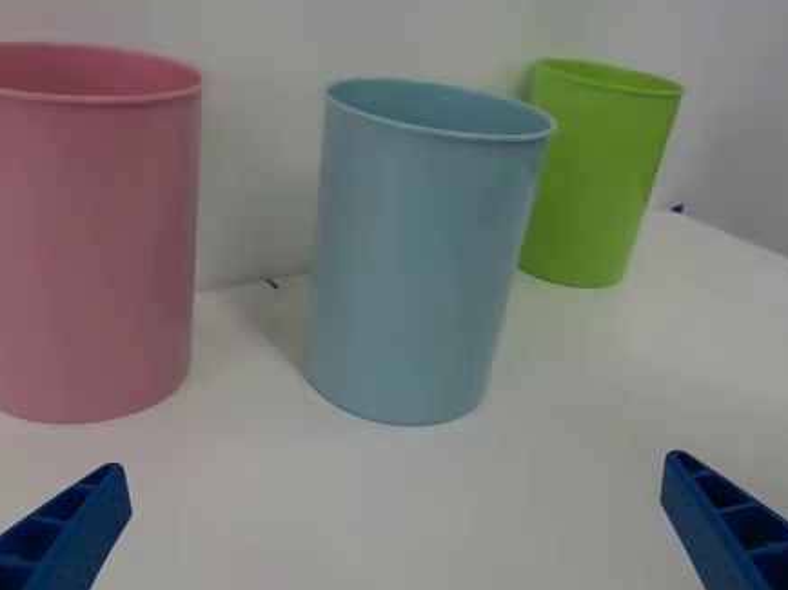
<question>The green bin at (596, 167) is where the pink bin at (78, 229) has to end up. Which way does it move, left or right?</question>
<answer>Right</answer>
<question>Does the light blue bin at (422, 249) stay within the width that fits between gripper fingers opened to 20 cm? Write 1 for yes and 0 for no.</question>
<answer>1</answer>
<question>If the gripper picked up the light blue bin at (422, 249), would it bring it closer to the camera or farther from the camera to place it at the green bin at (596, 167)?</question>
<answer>Farther</answer>
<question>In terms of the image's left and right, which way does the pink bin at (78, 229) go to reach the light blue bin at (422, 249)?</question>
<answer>Right</answer>
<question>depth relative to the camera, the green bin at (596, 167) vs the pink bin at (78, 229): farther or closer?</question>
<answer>Farther</answer>
